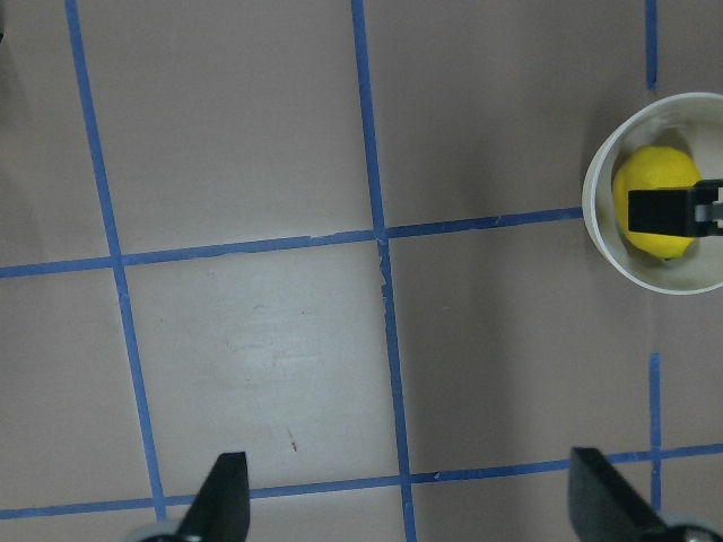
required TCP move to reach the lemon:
Right by 0.21 meters, then up by 0.11 meters, then forward by 0.26 meters.
